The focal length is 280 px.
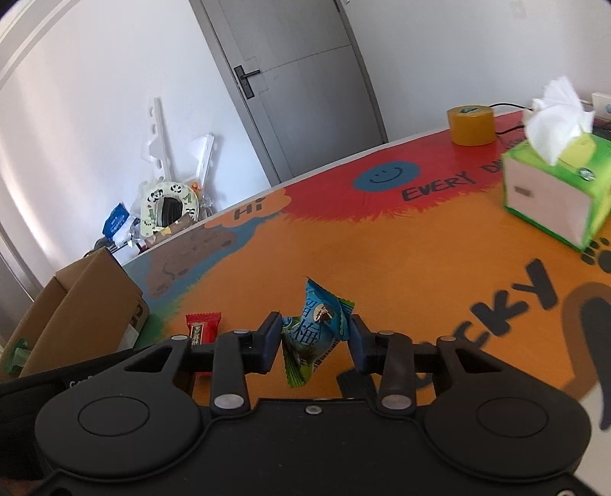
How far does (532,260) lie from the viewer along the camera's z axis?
0.572ft

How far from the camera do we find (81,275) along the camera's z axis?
0.210 m

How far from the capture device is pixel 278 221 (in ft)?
1.219

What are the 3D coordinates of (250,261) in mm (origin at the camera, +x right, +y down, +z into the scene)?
(-72, 11, 317)

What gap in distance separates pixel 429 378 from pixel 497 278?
3.83 inches

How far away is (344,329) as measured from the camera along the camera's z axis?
0.416 feet

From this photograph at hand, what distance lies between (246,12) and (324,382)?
1.926 metres

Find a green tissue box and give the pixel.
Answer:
(558,198)

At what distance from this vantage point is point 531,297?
5.98 inches

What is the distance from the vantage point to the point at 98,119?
1366 mm

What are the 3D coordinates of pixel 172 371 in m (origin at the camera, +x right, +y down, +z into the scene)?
(-0.039, 0.033, 0.066)

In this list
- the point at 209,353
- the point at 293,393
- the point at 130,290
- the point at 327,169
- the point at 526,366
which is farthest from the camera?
the point at 327,169

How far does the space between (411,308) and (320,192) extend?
0.248m

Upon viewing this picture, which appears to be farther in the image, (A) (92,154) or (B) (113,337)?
(A) (92,154)

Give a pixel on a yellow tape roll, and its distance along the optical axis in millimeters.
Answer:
(472, 126), 347 millimeters

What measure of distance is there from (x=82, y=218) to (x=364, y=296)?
239.6cm

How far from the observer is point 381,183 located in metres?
0.357

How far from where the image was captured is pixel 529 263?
0.173 metres

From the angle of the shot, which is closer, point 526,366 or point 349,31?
point 526,366
